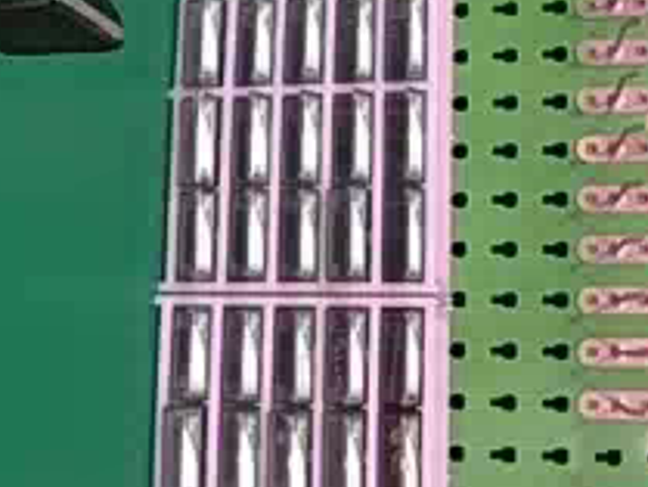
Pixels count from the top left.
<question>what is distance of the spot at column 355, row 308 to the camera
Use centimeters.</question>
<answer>Approx. 51.3 centimeters</answer>
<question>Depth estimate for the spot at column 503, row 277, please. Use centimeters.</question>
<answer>Approx. 63.9 centimeters</answer>
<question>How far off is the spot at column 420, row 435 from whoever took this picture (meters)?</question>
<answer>Approx. 0.494 meters</answer>
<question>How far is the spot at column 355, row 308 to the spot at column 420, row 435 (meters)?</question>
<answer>Approx. 0.108 meters</answer>
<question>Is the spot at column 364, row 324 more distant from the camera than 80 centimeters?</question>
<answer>No</answer>
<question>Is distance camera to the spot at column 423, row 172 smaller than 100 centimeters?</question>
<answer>Yes</answer>
